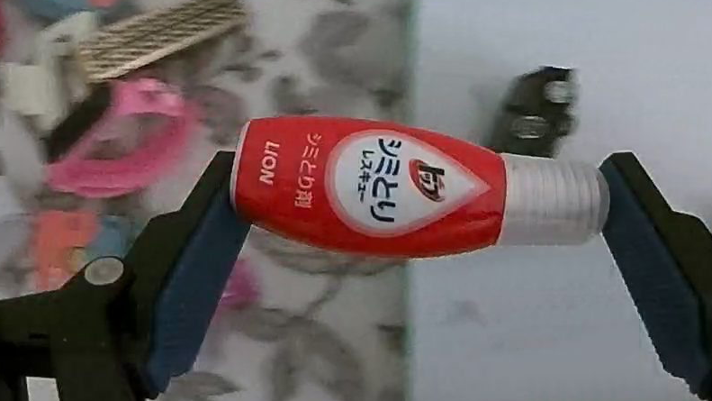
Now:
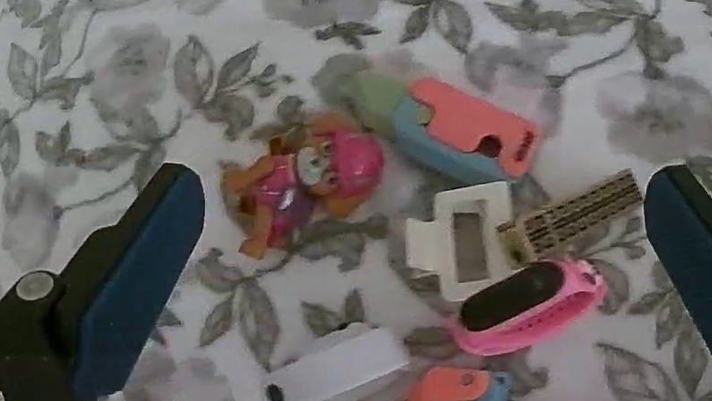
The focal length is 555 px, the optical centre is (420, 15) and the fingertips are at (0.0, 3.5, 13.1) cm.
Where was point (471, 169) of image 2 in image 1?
[68, 8]
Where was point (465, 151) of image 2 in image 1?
out of view
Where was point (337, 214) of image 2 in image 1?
out of view
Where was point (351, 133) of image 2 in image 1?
out of view
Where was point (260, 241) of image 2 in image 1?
out of view
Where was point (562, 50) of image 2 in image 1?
out of view
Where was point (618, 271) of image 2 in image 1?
[231, 96]
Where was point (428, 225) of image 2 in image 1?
[30, 69]
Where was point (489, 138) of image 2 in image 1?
out of view
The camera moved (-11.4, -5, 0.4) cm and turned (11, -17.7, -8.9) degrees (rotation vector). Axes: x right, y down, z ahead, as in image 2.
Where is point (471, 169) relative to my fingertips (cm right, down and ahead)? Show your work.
In image 1: (68, 8)
Lens distortion: too large to triangulate
Depth ≈ 25.5 cm
Right of the camera ≈ 2.4 cm
Down from the camera ≈ 7.3 cm
Offset = (right, down, depth) − fingertips = (2.4, 7.3, 25.5) − (0.0, 3.5, 13.1) = (2.4, 3.8, 12.4) cm
Between the fingers? no
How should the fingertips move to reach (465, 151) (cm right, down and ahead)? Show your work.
In image 1: out of view, so can't triangulate
Depth ≈ 25.9 cm
Right of the camera ≈ 2.1 cm
Down from the camera ≈ 6.5 cm
Offset = (right, down, depth) − fingertips = (2.1, 6.5, 25.9) − (0.0, 3.5, 13.1) = (2.1, 3.0, 12.8) cm
Between the fingers? no
